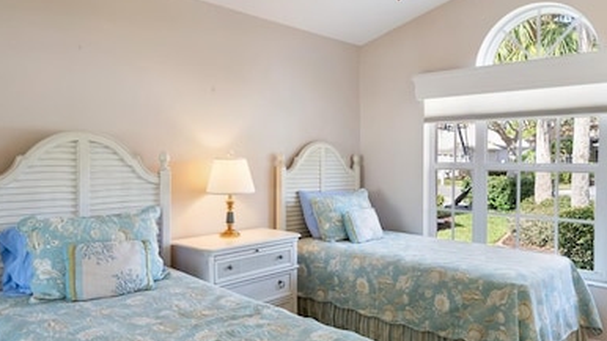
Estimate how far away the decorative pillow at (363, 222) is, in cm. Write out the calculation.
Endpoints: (344, 225), (381, 225)
Physical span ≈ 28.6 cm
Apparent span = 381 - 344 = 37 px
Focal length ≈ 470 px
Distance = focal length · physical span / apparent span = 470 · 28.6 / 37 = 363.3 cm
